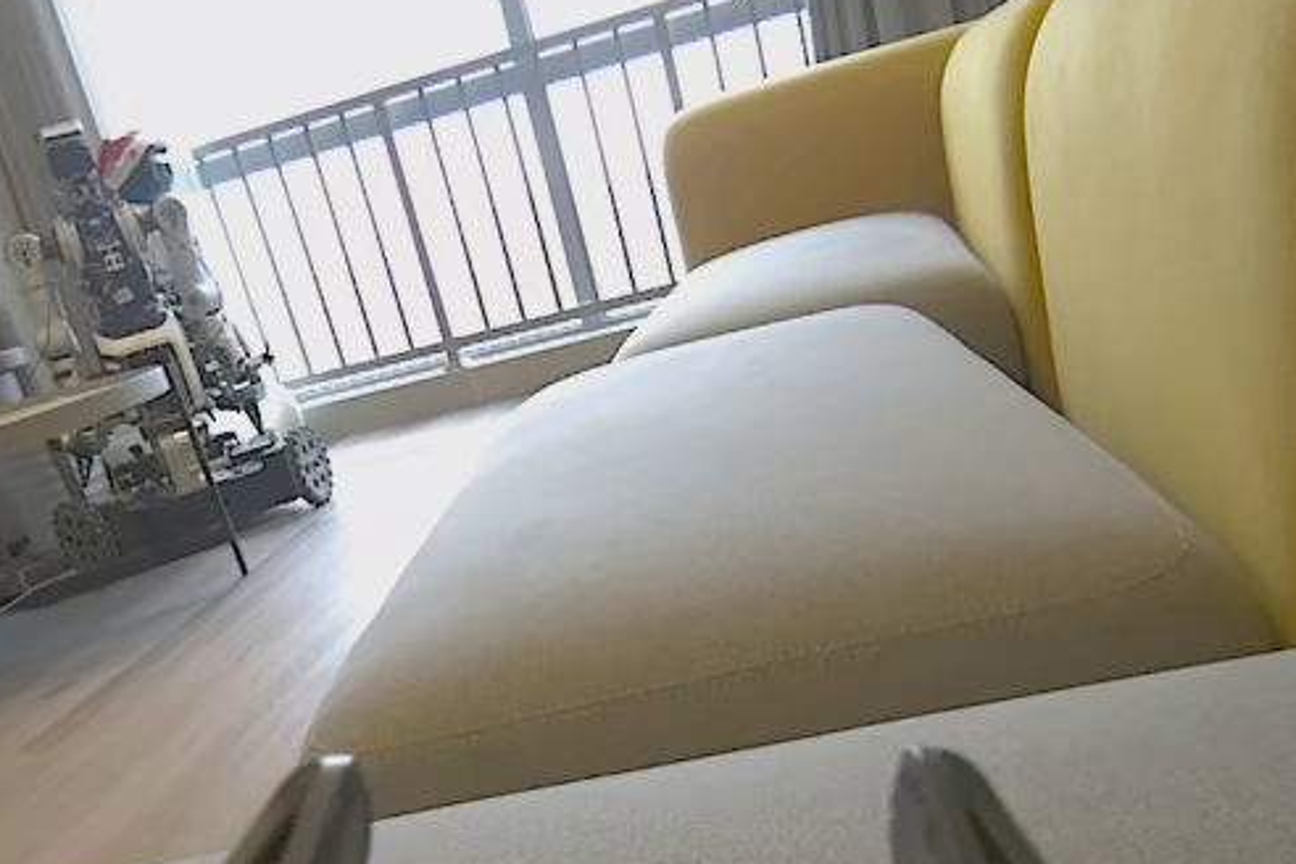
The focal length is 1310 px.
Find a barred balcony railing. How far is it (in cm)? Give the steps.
Position in the image: (435, 225)
Edge pixels: (485, 58), (571, 329)
Size in the image = √((571 − 485)² + (329 − 58)²) = 284 px
Real size ≈ 73.6 cm
Distance from the camera = focal length × real size ÷ size in the image = 1310 × 73.6 ÷ 284 = 339.5 cm
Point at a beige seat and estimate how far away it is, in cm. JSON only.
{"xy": [786, 541], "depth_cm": 81.1}
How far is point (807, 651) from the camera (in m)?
0.709
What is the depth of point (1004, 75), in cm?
154.0
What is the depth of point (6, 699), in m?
2.183
